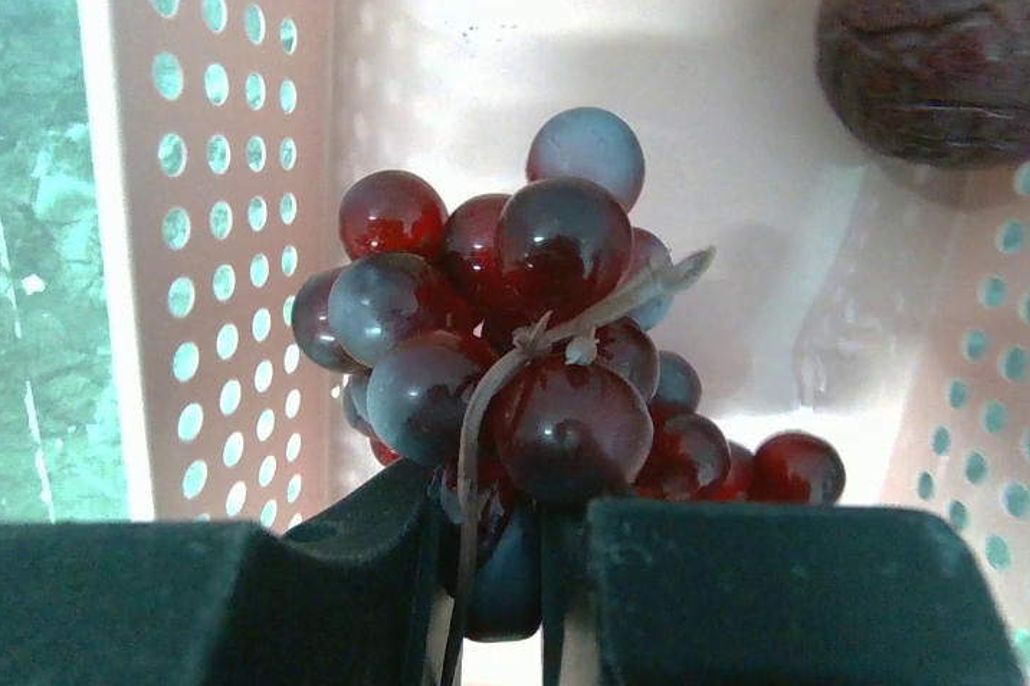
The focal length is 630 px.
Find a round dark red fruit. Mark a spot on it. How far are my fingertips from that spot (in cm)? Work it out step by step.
Where the fingertips would meet: at (512, 416), depth ≈ 14.9 cm
Round dark red fruit: at (797, 463), depth ≈ 14.5 cm
Ahead = object depth - fingertip depth = 14.5 - 14.9 = -0.4 cm
Right of the fingertips ≈ 6.7 cm
Down from the fingertips ≈ 1.1 cm
Total distance = sqrt(ahead^2 + right^2 + down^2) = sqrt((-0.4)^2 + 6.7^2 + 1.1^2) = 6.8 cm
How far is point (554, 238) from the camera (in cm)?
9.3
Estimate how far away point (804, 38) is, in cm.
17.0
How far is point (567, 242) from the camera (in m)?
0.09
